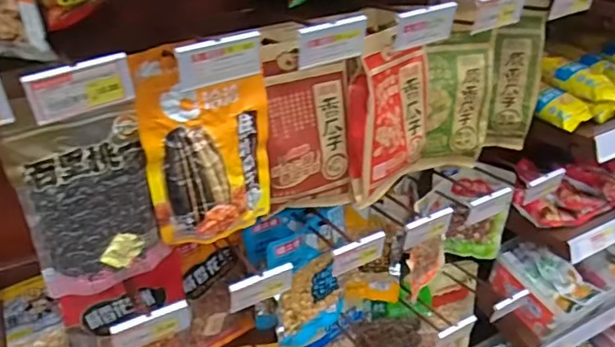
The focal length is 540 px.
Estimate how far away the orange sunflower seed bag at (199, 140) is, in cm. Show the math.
Edges: (190, 43), (217, 240)
True size ≈ 22.1 cm
Apparent size = √((217 - 190)² + (240 - 43)²) = 199 px
Distance = focal length · true size / apparent size = 540 · 22.1 / 199 = 60.0 cm
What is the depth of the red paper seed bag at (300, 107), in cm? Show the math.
Edges: (296, 25), (307, 206)
True size ≈ 22.6 cm
Apparent size = √((307 - 296)² + (206 - 25)²) = 181 px
Distance = focal length · true size / apparent size = 540 · 22.6 / 181 = 67.4 cm
